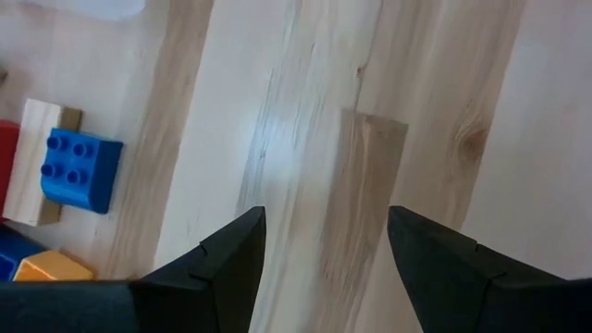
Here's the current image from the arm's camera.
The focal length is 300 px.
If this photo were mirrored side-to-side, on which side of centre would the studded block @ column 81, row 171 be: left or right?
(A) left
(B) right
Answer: B
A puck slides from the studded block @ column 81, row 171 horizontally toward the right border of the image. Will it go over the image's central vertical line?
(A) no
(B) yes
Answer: B
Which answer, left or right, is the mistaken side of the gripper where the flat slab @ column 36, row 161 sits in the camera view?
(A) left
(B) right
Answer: B
